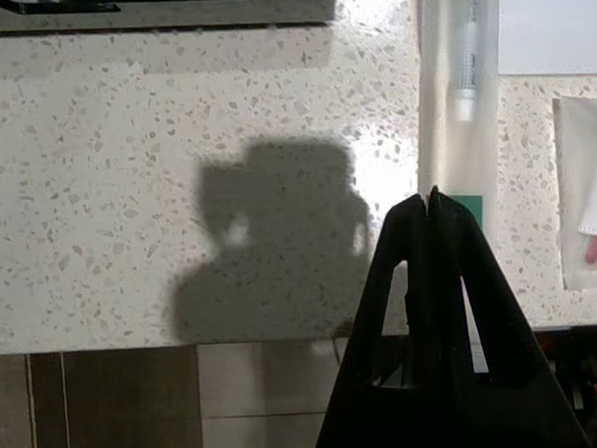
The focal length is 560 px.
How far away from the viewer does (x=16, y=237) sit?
0.948ft

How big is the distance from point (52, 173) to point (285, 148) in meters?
0.11

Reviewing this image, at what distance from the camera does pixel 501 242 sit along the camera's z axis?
0.894 ft

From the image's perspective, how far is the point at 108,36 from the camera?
0.922ft

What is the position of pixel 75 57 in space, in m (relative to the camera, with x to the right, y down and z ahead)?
(-0.102, -0.077, 0.282)

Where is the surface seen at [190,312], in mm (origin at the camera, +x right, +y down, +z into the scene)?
(-52, 44, 285)

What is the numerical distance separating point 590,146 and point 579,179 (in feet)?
0.06

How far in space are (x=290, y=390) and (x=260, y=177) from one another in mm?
998

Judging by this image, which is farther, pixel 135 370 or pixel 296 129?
pixel 135 370

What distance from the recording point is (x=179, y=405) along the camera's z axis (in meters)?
1.05

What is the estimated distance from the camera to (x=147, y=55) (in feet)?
0.92

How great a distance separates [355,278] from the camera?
0.28 meters

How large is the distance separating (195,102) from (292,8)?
2.49 inches

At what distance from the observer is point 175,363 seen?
1.03 metres

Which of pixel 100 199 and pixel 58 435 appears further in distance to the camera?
pixel 58 435

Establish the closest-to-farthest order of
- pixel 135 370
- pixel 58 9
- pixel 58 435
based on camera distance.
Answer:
pixel 58 9, pixel 58 435, pixel 135 370

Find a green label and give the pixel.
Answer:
[470,204]

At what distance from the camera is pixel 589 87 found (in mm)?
264
